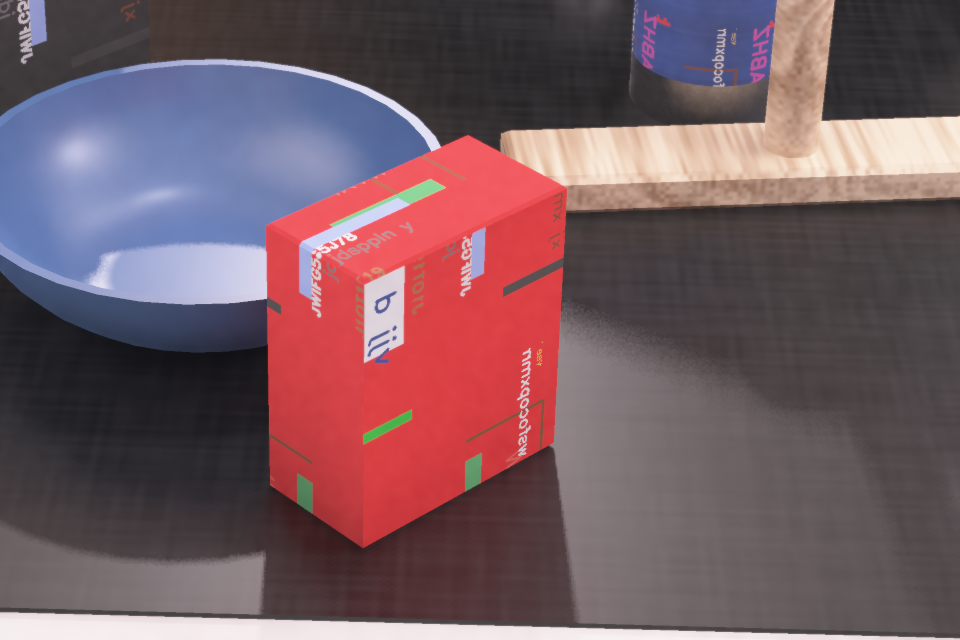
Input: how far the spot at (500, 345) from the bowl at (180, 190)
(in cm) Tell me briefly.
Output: About 15.0 centimeters.
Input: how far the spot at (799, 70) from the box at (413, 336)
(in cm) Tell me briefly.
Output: About 18.7 centimeters.
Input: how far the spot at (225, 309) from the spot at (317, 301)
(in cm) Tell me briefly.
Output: About 5.4 centimeters.
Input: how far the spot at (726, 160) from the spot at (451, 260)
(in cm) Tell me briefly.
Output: About 17.4 centimeters.
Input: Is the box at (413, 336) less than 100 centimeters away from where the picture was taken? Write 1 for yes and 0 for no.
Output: 1
